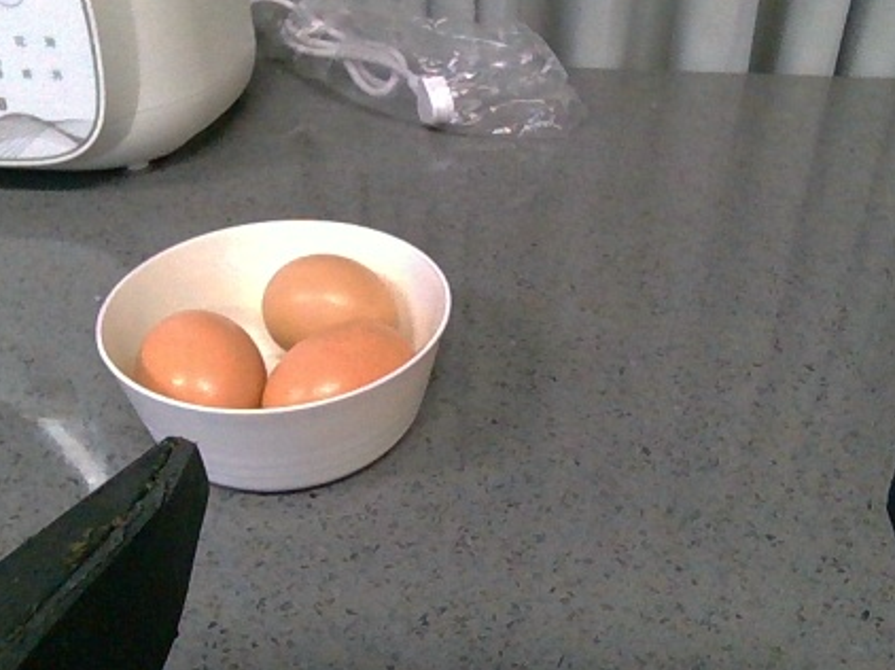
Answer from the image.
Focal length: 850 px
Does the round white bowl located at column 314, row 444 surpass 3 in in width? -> yes
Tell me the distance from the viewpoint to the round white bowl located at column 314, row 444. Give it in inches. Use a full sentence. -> From the lens, the round white bowl located at column 314, row 444 is about 10.1 in away.
